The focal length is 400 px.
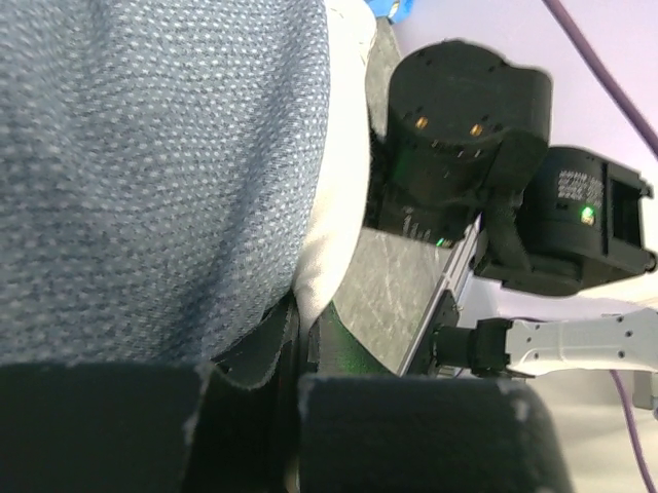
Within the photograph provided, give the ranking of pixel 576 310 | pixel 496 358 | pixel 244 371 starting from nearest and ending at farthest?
pixel 244 371
pixel 496 358
pixel 576 310

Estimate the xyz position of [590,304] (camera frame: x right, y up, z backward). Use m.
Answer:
(0.522, -0.110, -0.790)

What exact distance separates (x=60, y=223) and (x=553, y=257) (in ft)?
0.73

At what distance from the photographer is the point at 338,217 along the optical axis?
0.431ft

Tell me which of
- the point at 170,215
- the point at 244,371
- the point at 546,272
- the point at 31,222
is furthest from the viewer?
the point at 546,272

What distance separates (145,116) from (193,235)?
0.04 m

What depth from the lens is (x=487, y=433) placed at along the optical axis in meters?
0.03

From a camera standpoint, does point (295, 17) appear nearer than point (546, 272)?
Yes

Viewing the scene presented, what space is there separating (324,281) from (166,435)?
96mm

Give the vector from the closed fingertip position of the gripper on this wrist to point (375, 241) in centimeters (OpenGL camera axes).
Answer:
(7.0, 2.7, -38.7)

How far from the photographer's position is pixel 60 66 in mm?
109

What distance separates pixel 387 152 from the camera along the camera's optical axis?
0.653 ft

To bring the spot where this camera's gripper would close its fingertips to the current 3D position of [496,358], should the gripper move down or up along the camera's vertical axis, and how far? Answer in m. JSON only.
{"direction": "down", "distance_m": 0.132}

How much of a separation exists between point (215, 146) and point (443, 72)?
0.10 metres

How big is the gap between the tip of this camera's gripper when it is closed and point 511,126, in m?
0.10

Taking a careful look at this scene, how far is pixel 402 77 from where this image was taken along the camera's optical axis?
0.563 feet

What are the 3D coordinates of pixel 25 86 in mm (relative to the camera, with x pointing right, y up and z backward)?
(-75, 40, -99)

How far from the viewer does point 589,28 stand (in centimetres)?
53.4

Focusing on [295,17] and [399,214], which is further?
[399,214]

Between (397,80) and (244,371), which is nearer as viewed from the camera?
(244,371)

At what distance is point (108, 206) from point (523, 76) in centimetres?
16.4

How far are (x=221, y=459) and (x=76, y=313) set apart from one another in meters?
0.08

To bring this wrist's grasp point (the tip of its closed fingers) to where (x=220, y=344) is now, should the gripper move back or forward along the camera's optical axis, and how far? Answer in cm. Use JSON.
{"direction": "back", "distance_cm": 4.2}

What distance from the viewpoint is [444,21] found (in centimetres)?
61.3

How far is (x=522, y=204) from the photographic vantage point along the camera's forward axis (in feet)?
0.75

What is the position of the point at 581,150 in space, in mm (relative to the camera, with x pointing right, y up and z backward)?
(145, 56, -227)

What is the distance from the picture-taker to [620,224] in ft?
0.72
